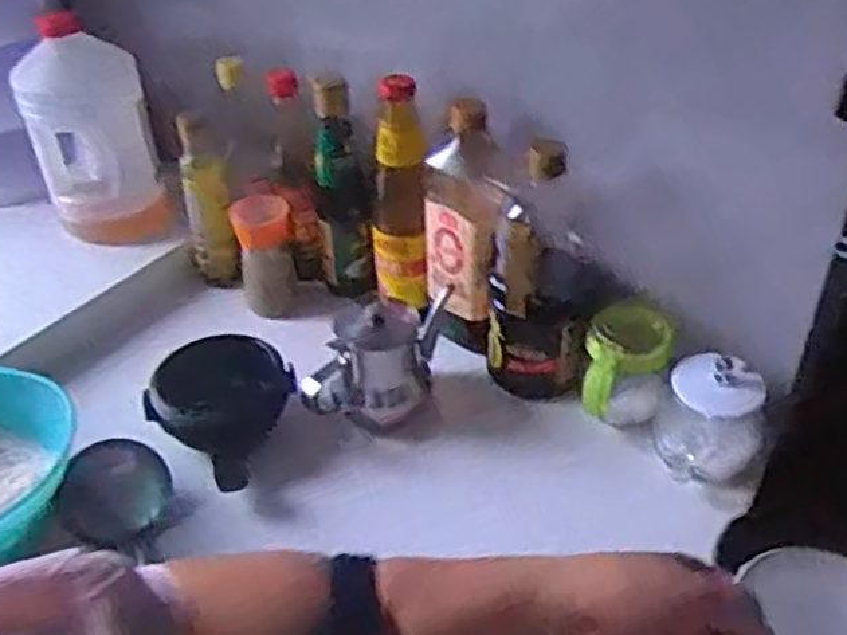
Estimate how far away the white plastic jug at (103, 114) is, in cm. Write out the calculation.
Edge pixels: (58, 9), (119, 247)
Physical size ≈ 27.3 cm
Apparent size = sqrt((119 - 58)^2 + (247 - 9)^2) = 246 px
Focal length ≈ 880 px
Distance = focal length * physical size / apparent size = 880 * 27.3 / 246 = 97.7 cm
